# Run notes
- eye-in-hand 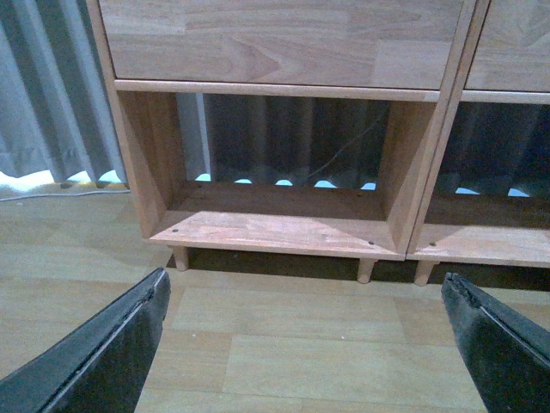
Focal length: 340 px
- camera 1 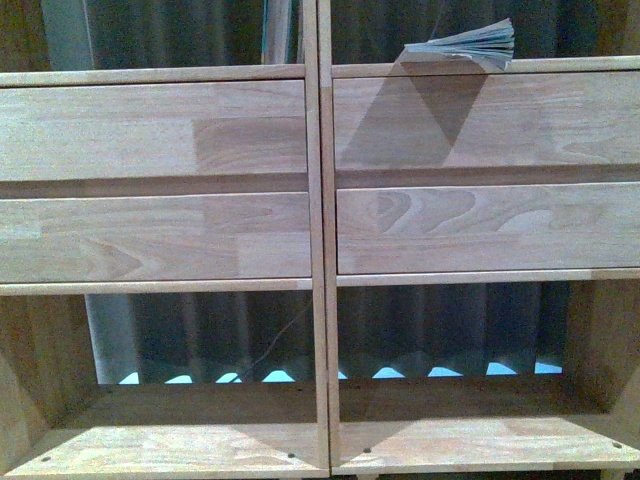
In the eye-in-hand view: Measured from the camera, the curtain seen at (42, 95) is 1056 millimetres away.
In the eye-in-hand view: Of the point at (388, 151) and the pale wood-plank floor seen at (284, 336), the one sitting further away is the point at (388, 151).
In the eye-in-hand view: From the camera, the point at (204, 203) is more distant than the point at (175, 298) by 124 millimetres.
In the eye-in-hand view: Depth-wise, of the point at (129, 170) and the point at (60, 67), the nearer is the point at (129, 170).
